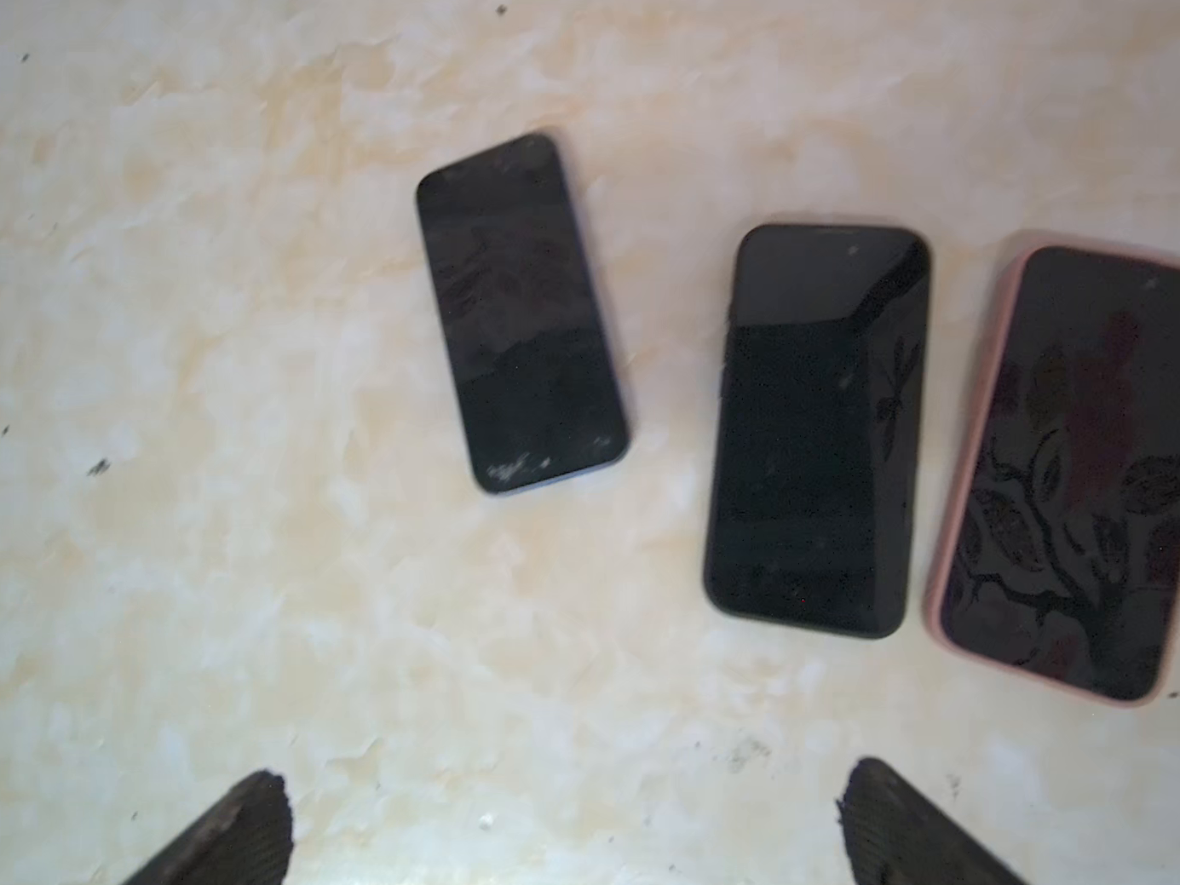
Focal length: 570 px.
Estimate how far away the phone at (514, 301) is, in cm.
24.8
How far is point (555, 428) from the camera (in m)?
0.245
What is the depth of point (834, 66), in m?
0.250
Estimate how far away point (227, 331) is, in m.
0.289
